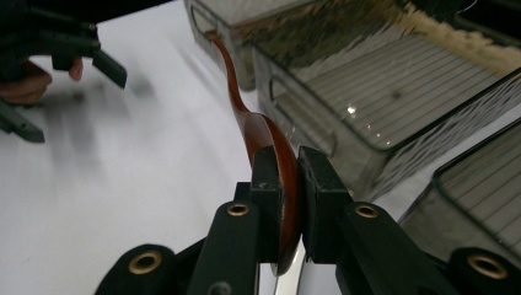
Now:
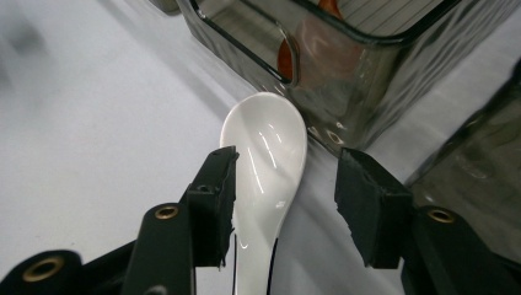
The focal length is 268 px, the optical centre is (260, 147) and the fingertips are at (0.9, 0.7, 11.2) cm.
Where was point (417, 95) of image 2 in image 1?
[404, 176]
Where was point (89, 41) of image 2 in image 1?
[186, 97]
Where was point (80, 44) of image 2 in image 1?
[180, 98]
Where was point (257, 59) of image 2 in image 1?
[309, 138]
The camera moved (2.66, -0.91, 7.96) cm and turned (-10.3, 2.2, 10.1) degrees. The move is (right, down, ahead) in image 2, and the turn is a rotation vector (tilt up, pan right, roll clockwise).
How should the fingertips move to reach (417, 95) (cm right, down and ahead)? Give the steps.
Match in image 1: (404, 176)
Lens distortion: small, but the point shifts too little to triangulate reliably
Depth ≈ 12.9 cm
Right of the camera = (x − centre x) × depth ÷ focal length = (417 − 260) × 12.9 ÷ 268 = 7.6 cm
Down from the camera = (y − centre y) × depth ÷ focal length = (95 − 147) × 12.9 ÷ 268 = -2.5 cm
Offset = (right, down, depth) − fingertips = (7.6, -2.5, 12.9) − (0.9, 0.7, 11.2) = (6.7, -3.2, 1.7) cm
Would closing now pinch that exact spot? no
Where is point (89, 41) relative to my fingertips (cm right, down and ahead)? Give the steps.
Match in image 1: (186, 97)
Lens distortion: small
Without the rotation = (186, 97) rotated by (10.3, -2.2, -10.1) degrees = (158, 60)
Shift in x = 158 − 89 = 69 px
Pixels from centre = 158 − 260 = -102 px
Depth = (focal length × move right − pixels from centre × move ahead) ÷ shift = (268 × 2.66 − (-102) × 7.96) ÷ 69 = (712.88 − (-811.92)) ÷ 69 = 1524.8 ÷ 69 = 22.1 cm
Right of the camera ≈ -14.3 cm
Down from the camera ≈ -8.8 cm
Offset = (right, down, depth) − fingertips = (-14.3, -8.8, 22.1) − (0.9, 0.7, 11.2) = (-15.2, -9.5, 10.9) cm
Would closing now pinch that exact spot? no
